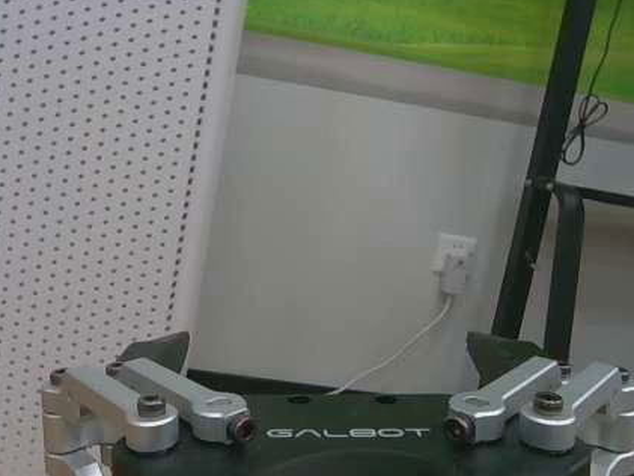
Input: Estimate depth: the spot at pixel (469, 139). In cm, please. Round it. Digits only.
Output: 126
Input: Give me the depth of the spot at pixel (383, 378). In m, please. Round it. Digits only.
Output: 1.34
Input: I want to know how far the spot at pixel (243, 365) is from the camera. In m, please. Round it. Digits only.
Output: 1.30
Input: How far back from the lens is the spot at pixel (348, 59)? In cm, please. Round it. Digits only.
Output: 119
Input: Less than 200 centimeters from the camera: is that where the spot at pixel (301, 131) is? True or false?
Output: True
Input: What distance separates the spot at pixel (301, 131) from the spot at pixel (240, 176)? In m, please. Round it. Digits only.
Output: 0.16
